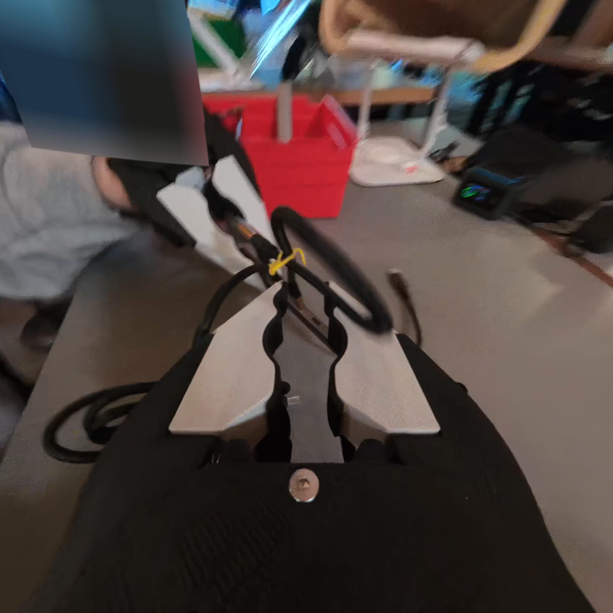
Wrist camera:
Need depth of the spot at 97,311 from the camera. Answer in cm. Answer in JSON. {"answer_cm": 25.7}
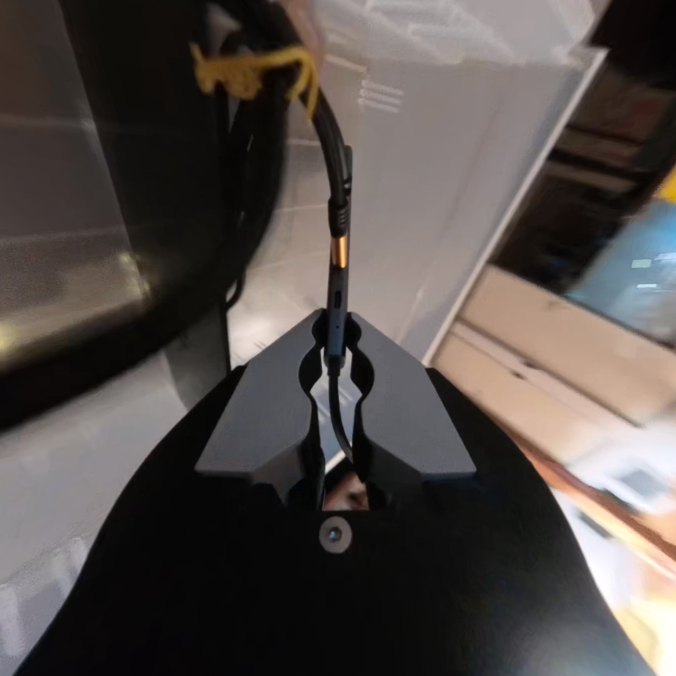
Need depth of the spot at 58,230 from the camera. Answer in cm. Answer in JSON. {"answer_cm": 10.4}
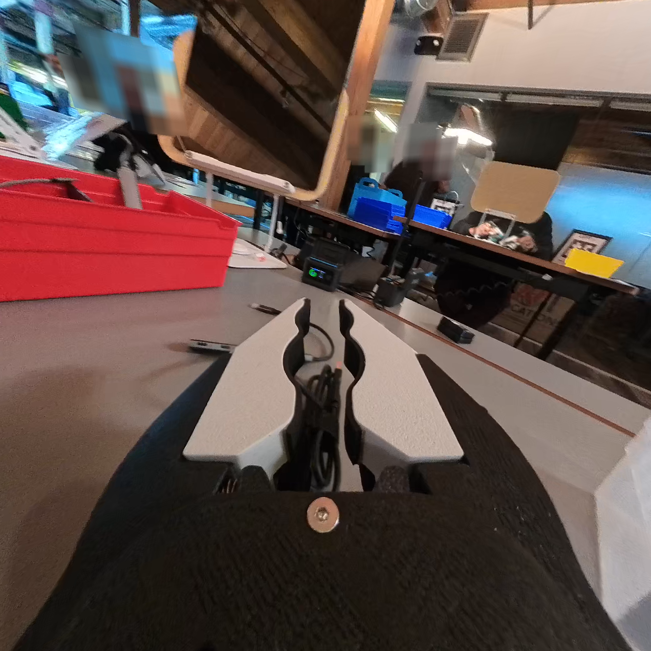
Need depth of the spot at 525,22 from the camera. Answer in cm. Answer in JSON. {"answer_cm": 277.7}
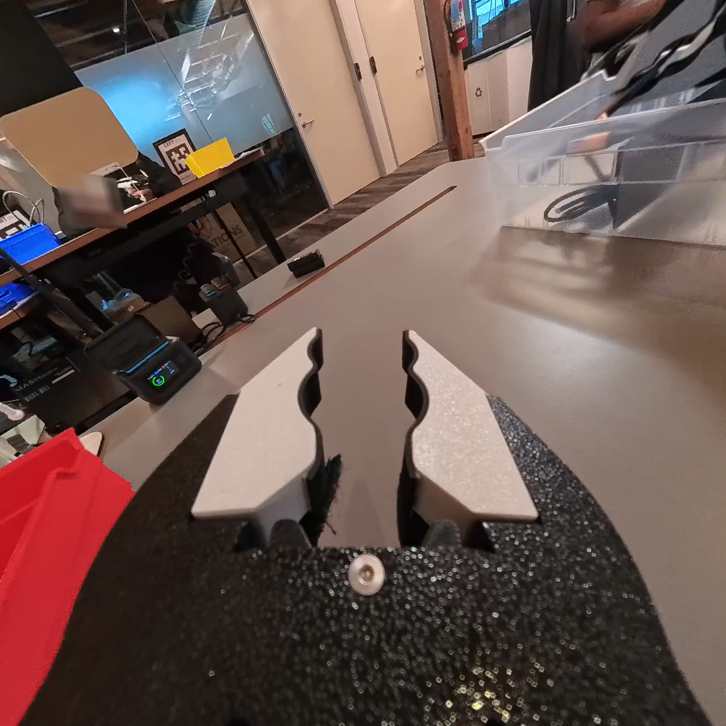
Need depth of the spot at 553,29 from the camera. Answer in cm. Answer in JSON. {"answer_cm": 134.7}
